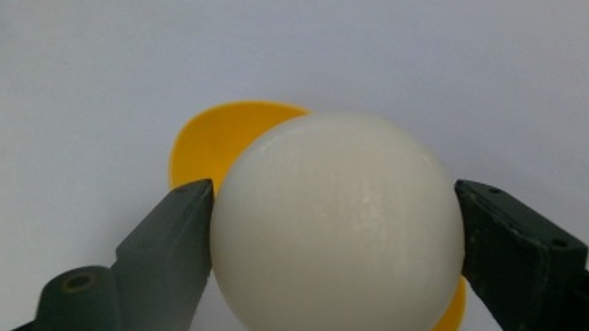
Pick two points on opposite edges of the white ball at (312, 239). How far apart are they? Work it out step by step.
True size ≈ 5.8 cm
Edges: (212, 239), (462, 239)
Apparent size = 462 - 212 = 250 px
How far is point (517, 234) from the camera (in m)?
0.071
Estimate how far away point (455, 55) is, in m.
0.215
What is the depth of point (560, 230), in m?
0.070
